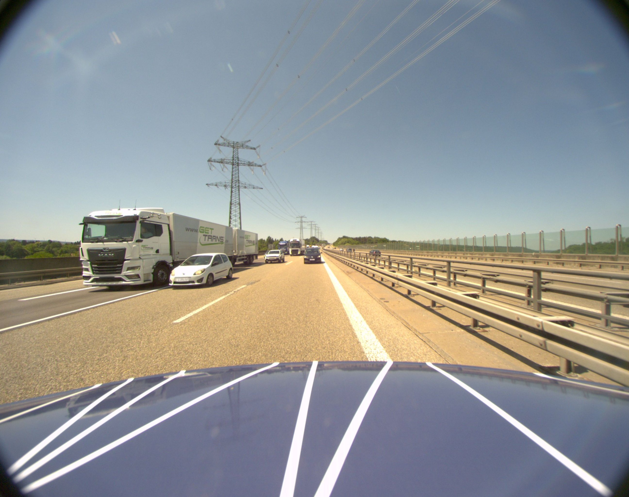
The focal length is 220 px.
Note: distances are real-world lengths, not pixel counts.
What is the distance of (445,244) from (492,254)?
1177 cm

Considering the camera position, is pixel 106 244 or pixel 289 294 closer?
pixel 289 294

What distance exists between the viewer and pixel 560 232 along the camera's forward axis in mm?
21768

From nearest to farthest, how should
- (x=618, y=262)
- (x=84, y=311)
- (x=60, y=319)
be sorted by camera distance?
(x=60, y=319) < (x=84, y=311) < (x=618, y=262)

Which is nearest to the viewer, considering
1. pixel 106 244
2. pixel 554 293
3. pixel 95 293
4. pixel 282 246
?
pixel 554 293

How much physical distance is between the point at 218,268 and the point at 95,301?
4.35 metres

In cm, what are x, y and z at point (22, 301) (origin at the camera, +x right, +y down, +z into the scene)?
(-1135, 195, 856)

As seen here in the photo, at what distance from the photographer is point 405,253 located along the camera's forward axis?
190 ft

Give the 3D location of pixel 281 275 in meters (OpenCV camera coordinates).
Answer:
(-2.16, 1.53, 13.90)

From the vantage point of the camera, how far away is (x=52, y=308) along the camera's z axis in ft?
23.5

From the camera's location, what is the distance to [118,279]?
9.07 metres

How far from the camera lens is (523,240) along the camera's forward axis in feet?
84.6

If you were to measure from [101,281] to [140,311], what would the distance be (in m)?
4.53

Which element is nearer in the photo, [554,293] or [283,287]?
[554,293]

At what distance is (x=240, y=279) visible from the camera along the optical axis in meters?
12.6

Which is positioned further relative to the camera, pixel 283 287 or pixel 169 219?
pixel 169 219

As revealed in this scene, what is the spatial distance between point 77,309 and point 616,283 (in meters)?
23.4

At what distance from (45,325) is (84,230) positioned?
5379mm

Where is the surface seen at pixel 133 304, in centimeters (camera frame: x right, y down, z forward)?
(-619, 181, 751)

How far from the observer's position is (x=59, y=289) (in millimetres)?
11114

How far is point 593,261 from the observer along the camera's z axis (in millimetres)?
19221

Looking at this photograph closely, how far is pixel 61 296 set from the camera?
942 cm

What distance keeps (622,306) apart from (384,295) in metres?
4.64
